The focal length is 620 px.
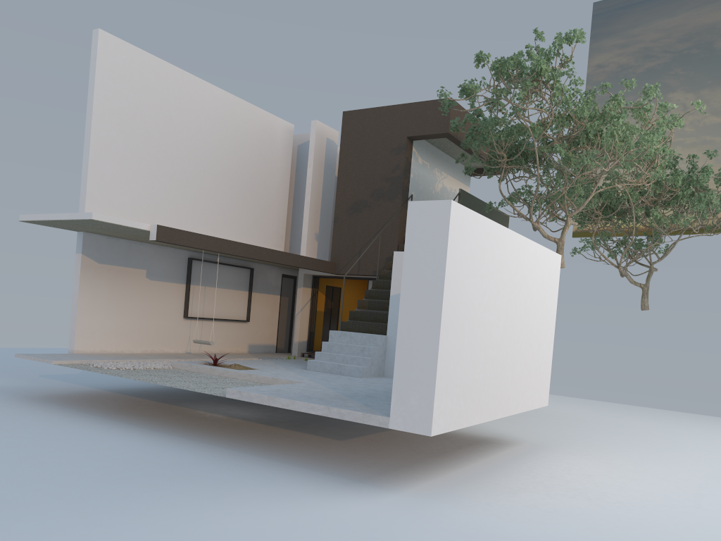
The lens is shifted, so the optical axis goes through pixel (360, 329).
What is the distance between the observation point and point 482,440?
9793 millimetres

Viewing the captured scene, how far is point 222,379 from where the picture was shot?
31.4ft

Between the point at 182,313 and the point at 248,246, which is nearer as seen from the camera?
the point at 248,246

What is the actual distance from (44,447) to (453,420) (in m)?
4.59

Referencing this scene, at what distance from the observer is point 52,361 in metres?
9.67

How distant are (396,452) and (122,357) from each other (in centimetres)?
565

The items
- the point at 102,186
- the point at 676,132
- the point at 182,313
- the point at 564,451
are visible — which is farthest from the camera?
the point at 676,132

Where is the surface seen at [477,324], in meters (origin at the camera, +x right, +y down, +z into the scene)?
(1.31, -0.06, 6.98)

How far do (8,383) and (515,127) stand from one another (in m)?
10.3

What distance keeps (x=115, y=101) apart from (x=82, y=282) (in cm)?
340

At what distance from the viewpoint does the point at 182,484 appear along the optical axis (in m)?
6.02

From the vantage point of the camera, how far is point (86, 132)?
438 inches

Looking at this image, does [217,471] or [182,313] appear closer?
[217,471]

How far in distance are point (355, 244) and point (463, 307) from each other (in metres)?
7.77

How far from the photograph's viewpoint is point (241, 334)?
580 inches

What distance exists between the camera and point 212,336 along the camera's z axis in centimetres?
1395

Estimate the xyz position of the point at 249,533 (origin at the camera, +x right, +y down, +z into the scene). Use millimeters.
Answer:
(-869, 1601, 4874)

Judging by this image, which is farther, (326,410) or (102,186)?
(102,186)

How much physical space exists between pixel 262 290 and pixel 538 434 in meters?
7.57

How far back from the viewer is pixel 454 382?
658 centimetres

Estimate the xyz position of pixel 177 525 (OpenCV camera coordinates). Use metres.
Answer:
(-1.45, 1.55, 4.91)

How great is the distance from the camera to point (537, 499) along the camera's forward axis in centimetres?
658

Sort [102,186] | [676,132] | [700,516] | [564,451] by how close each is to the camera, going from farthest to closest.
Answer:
[676,132], [102,186], [564,451], [700,516]
